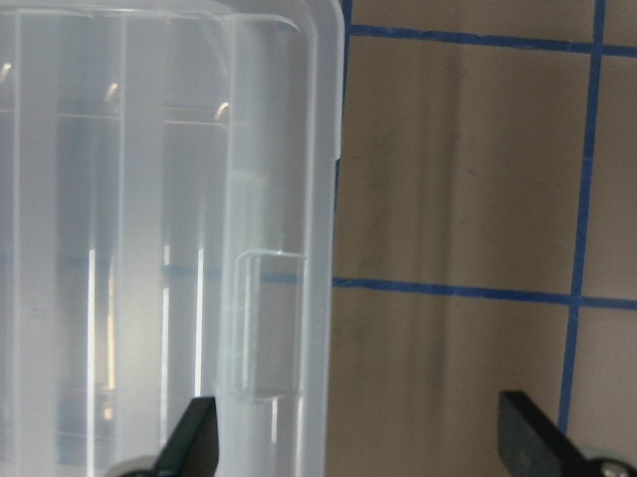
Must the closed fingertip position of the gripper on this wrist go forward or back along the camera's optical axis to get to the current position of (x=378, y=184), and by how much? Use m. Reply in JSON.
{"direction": "forward", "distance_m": 0.276}

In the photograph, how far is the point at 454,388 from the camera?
44.4cm

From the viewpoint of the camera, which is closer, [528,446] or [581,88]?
[528,446]

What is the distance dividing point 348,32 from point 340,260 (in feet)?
0.70

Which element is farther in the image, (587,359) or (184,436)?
(587,359)

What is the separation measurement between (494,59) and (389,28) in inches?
3.99

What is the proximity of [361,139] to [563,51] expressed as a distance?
205 mm

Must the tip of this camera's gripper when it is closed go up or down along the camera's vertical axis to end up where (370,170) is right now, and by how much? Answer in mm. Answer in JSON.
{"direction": "up", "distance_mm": 122}

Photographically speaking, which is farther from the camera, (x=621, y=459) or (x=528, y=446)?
(x=621, y=459)

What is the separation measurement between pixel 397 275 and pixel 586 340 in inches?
7.52

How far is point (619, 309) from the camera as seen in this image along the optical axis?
0.44 m

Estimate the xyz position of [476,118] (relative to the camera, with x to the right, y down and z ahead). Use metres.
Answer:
(0.146, -0.112, 0.433)

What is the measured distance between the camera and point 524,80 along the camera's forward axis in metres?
0.43

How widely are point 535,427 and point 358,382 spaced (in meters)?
0.34

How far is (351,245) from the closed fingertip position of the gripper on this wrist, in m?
0.28

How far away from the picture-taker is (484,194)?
436mm

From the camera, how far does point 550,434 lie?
0.385ft

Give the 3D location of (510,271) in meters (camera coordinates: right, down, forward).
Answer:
(0.180, 0.032, 0.439)

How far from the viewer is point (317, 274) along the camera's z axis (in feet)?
0.90

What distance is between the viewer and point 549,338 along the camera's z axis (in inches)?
17.37

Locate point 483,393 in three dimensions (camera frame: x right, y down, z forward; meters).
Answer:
(0.156, 0.149, 0.444)

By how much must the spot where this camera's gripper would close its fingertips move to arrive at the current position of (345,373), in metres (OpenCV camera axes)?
(0.012, 0.072, 0.284)

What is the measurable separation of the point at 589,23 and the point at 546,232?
0.651ft

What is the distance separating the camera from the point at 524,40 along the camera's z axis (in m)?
0.43

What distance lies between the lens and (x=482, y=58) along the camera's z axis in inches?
16.94
